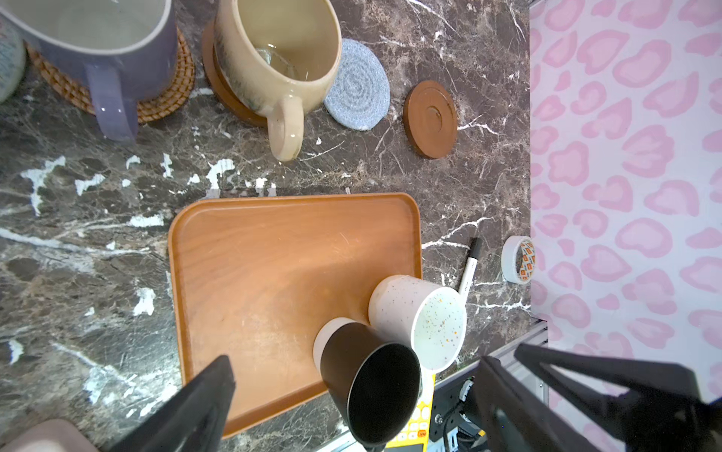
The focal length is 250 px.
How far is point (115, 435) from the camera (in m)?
0.219
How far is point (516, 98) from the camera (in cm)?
53.1
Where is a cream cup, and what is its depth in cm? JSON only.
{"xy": [281, 55], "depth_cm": 27.0}
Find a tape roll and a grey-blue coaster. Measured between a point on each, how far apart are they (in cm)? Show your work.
Tape roll: pixel (517, 259), depth ≈ 50.6 cm
Grey-blue coaster: pixel (357, 84), depth ≈ 32.7 cm
Gap across the image ≈ 40.0 cm
Depth gap = 50.6 - 32.7 = 17.9 cm
Total distance = √(gap across the image² + depth gap²) = √(40.0² + 17.9²) = 43.8 cm
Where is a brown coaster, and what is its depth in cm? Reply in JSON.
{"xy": [218, 87], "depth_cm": 24.4}
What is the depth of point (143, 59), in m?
0.160
